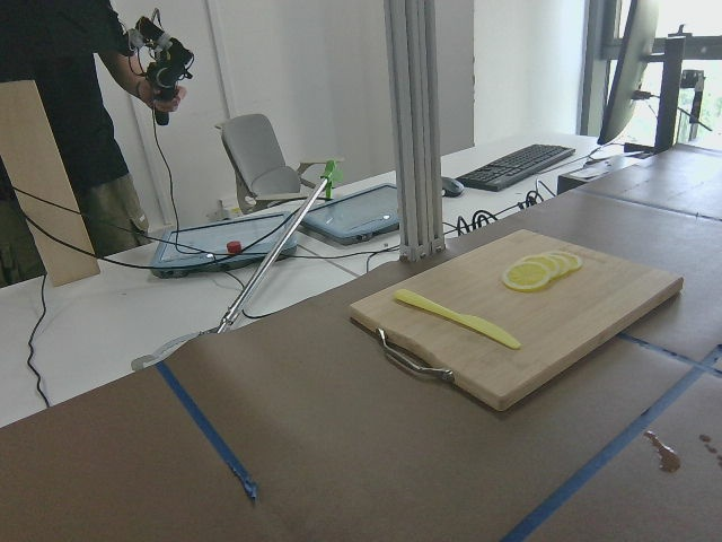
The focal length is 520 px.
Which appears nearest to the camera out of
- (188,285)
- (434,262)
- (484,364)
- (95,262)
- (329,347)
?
(484,364)

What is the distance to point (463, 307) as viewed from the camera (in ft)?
1.980

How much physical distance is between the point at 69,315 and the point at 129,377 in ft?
1.503

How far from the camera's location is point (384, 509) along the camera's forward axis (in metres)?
0.392

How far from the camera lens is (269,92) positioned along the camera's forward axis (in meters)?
2.556

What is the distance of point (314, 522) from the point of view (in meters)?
0.388

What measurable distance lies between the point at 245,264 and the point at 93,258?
12.77 inches

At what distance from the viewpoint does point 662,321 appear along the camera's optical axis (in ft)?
1.886

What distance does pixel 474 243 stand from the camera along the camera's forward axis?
786mm

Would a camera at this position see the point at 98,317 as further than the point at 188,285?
No

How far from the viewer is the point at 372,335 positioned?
603 millimetres

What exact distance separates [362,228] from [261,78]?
169.4 cm

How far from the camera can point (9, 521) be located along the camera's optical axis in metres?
0.414

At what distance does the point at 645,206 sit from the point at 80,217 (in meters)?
1.048

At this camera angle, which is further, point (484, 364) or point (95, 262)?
point (95, 262)

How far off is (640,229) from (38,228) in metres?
1.064

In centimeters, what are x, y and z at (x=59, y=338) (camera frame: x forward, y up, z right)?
(87.3, -10.7, -50.4)

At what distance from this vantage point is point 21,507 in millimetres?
426

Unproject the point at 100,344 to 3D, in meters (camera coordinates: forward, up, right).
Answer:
(0.842, -0.114, -0.418)

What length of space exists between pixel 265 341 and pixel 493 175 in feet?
3.201

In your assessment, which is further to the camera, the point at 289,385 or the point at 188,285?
the point at 188,285

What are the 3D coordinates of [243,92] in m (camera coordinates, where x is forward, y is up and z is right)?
(2.480, 0.860, -0.558)

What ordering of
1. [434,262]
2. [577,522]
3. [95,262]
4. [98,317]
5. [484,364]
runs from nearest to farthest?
[577,522], [484,364], [434,262], [98,317], [95,262]
